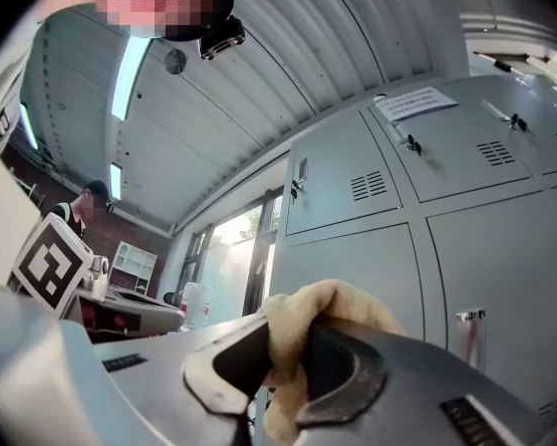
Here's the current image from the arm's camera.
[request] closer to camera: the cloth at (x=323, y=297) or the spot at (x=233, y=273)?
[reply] the cloth at (x=323, y=297)
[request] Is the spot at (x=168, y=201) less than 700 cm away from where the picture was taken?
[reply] yes
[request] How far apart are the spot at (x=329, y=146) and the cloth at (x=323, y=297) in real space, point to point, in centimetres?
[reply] 46.5 cm
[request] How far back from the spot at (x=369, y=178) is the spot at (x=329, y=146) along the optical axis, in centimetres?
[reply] 14.3 cm
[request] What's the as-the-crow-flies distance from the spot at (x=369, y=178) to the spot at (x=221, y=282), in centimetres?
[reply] 206.6 cm
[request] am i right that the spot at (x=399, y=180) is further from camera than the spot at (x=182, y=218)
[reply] no
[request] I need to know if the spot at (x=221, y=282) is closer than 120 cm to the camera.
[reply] no
